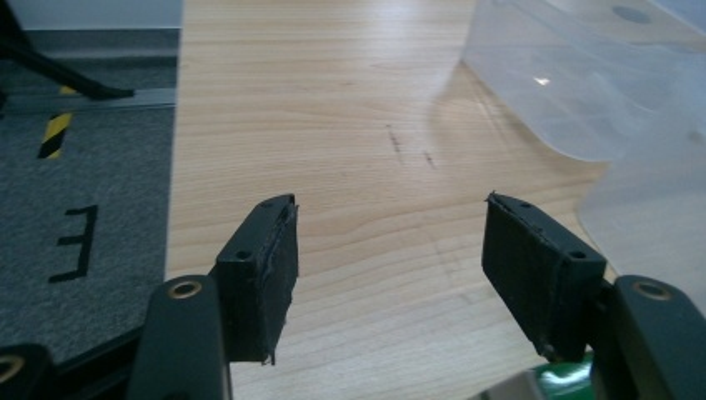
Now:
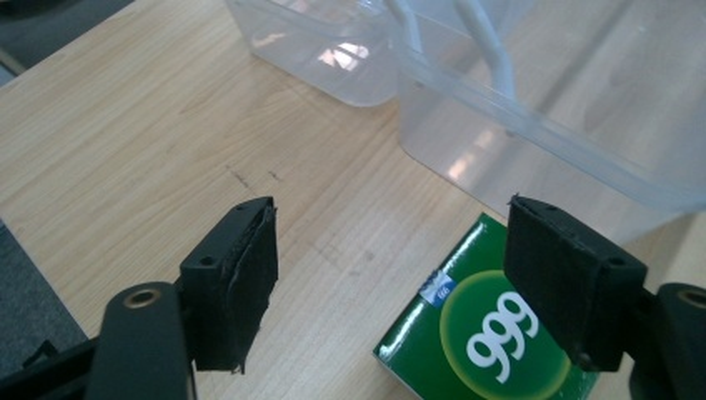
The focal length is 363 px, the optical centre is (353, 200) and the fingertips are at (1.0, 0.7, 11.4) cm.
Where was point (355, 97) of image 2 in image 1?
[556, 142]
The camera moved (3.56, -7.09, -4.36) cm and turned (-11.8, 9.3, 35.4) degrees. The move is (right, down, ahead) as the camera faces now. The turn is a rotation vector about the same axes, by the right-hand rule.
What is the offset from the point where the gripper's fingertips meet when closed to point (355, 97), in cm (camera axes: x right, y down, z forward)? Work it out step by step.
Match in image 1: (556, 142)
Lens distortion: small
Without the rotation = (556, 142) rotated by (11.8, -9.3, -35.4) degrees = (408, -22)
Shift in y = -22 − 97 = -119 px
Pixels from centre = -22 − 200 = -222 px
Depth = (focal length × move down − pixels from centre × move ahead) / shift = (363 × (-7.09) − (-222) × (-4.36)) / (-119) = (-2573.67 − 967.92) / (-119) = -3541.59 / (-119) = 29.8 cm
Right of the camera = (x − centre x) × depth / focal length = (355 − 353) × 29.8 / 363 = 0.2 cm
Down from the camera = (y − centre y) × depth / focal length = (97 − 200) × 29.8 / 363 = -8.5 cm
Offset = (right, down, depth) − fingertips = (0.2, -8.5, 29.8) − (1.0, 0.7, 11.4) = (-0.8, -9.2, 18.4) cm
Is that point where the fingertips would close? no
